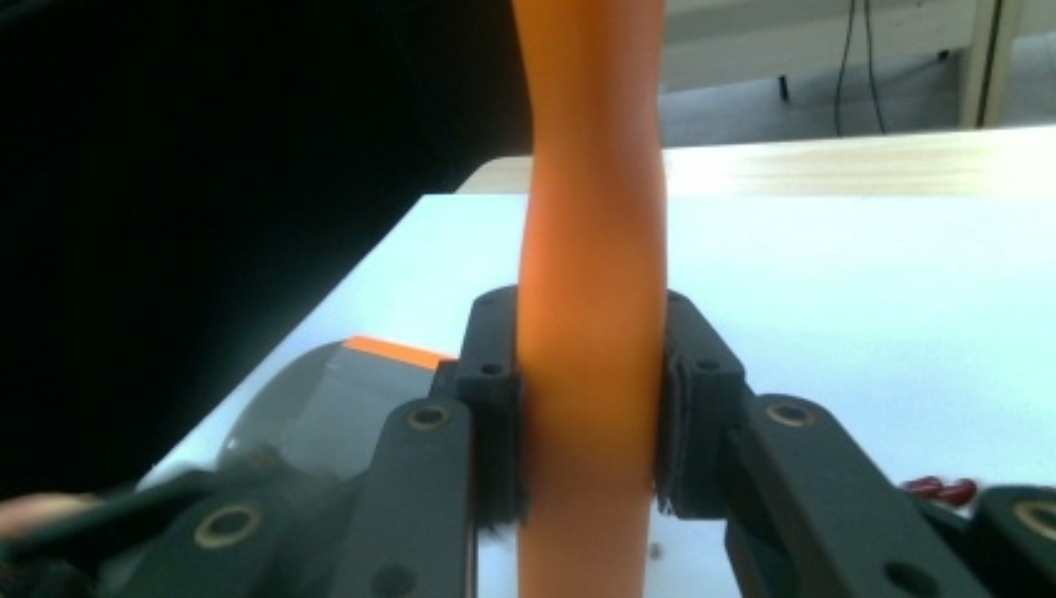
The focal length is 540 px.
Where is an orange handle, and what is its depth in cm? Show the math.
Position in the image: (591, 302)
Opposite edges: (519, 299), (663, 299)
Size in pixels = 663 - 519 = 144 px
Physical size ≈ 2.1 cm
Distance from the camera = focal length * physical size / size in pixels = 540 * 2.1 / 144 = 7.9 cm
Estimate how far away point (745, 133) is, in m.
1.639
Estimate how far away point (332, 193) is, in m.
1.037
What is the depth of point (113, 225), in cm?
79.0
